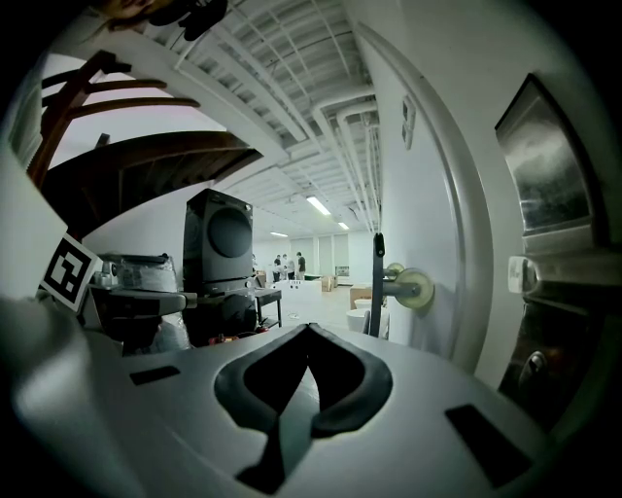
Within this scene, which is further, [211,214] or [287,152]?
[287,152]

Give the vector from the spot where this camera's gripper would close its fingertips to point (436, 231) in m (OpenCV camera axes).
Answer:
(0.351, -0.107, 0.215)

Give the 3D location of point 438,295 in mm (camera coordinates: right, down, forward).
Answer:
(353, 119, 315)

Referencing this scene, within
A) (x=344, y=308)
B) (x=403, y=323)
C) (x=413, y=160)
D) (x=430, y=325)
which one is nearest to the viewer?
(x=430, y=325)

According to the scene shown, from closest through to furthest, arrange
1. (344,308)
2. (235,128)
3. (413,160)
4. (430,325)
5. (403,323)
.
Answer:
(430,325)
(413,160)
(403,323)
(235,128)
(344,308)

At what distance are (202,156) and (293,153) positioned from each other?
3.530ft

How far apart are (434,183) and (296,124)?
4.696 feet

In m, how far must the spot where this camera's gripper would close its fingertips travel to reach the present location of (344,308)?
3.737

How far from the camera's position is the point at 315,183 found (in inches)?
102.12

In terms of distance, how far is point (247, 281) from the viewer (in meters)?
1.451

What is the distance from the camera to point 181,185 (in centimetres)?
158.1

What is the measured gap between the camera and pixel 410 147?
0.410 meters

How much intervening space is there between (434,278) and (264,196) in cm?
340.4

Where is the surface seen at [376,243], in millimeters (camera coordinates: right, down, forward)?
(189, -21, 391)

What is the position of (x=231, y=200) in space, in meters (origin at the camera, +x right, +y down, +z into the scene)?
(-0.762, -0.498, 1.318)

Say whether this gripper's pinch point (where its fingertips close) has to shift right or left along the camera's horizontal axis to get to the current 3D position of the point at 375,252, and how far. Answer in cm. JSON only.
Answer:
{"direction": "right", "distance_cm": 19.3}

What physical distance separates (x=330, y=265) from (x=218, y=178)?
4.280 meters

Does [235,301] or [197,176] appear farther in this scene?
[197,176]

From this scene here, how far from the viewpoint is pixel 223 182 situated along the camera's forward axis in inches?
80.68

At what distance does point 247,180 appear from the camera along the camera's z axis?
6.938 ft

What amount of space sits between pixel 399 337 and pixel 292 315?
277.7cm

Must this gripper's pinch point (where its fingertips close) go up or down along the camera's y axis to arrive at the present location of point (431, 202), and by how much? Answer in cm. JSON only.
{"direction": "up", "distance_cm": 19.0}

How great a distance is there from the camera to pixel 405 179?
0.590 meters

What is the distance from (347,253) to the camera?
5.121m

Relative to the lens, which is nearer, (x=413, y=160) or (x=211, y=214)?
(x=413, y=160)

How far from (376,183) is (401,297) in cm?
245.0

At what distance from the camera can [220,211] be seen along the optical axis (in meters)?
1.189
